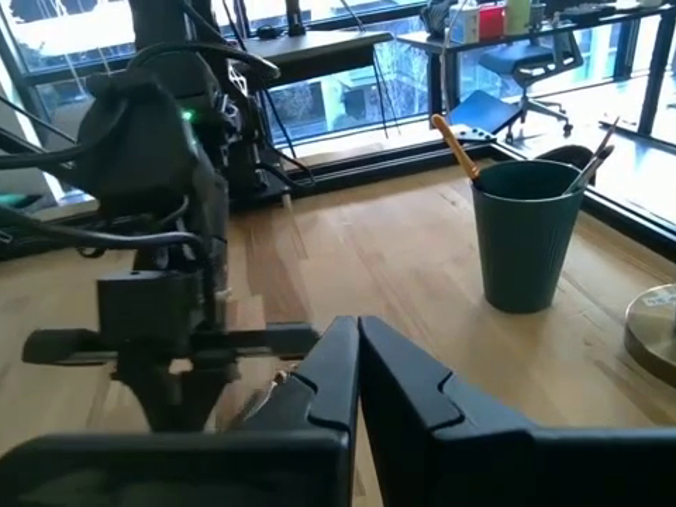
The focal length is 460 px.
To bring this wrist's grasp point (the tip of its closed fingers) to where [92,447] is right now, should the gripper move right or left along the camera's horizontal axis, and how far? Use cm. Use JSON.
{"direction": "left", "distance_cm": 2.5}

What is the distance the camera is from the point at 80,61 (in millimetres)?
3094

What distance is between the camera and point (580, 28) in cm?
216.3

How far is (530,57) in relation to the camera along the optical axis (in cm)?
302.1

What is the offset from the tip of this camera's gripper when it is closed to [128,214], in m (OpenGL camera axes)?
(-0.121, 0.040, -0.134)

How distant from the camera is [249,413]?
32.2cm

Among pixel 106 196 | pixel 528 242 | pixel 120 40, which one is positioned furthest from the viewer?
pixel 120 40

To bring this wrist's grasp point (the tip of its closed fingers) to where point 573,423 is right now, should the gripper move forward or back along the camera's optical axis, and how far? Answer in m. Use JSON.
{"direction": "forward", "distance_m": 0.175}

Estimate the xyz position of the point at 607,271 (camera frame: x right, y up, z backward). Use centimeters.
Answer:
(23.9, -1.6, -41.2)

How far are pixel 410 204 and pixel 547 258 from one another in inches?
10.06

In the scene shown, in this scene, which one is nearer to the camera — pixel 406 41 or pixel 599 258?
pixel 599 258

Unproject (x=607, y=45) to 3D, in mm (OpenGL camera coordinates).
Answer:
(2093, 1616, -3593)

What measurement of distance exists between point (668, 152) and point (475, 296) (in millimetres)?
2930

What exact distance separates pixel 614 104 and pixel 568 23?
1.599m

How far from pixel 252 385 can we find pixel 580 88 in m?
4.180

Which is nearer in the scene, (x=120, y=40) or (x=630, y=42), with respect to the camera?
(x=120, y=40)

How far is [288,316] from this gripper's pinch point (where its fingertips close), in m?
0.312

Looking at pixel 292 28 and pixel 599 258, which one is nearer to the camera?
pixel 599 258

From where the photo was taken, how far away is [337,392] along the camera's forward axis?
6.7 centimetres

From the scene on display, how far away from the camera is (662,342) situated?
308mm

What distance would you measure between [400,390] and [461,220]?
1.590ft

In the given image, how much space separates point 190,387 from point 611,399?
0.877 feet

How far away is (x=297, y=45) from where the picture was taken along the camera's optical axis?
3.536 ft

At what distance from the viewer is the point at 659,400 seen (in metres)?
0.291

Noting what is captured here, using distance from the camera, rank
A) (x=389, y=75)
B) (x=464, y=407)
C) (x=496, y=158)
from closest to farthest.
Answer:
(x=464, y=407)
(x=496, y=158)
(x=389, y=75)

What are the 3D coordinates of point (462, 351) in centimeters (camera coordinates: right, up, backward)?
(9.4, -7.4, -34.9)

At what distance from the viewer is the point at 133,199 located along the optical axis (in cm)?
23.5
